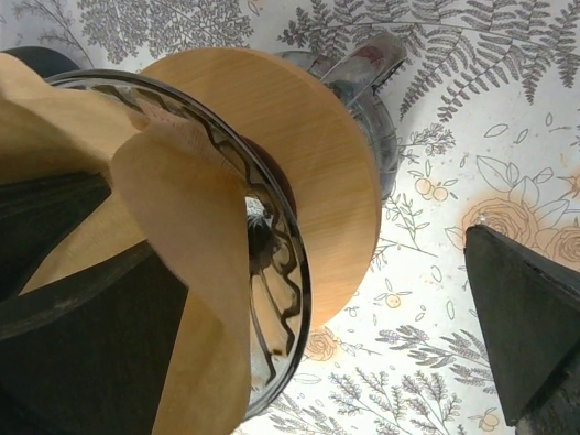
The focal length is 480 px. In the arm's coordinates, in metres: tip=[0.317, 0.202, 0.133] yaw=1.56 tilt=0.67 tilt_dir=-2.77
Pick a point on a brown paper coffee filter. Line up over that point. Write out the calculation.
Brown paper coffee filter: at (36, 131)
Where the gripper would land: (328, 234)
Error right in the picture ≈ -0.064 m
Error up in the picture ≈ 0.036 m
Picture right, in the arm's axes = (cos(yaw), sin(yaw)) = (cos(1.56), sin(1.56)) = (0.011, 1.000)
Picture up, in the arm's axes = (-sin(yaw), cos(yaw)) = (-1.000, 0.011)
Move = error right × picture right + error up × picture up = -0.064 × (0.011, 1.000) + 0.036 × (-1.000, 0.011) = (-0.037, -0.064) m
Goal = tip + move = (0.317, 0.202) + (-0.037, -0.064) = (0.280, 0.138) m
Length of the move = √((-0.037)² + (-0.064)²) = 0.074 m
Lined up before the move (within 0.02 m)? 0.074 ≥ 0.02, so no
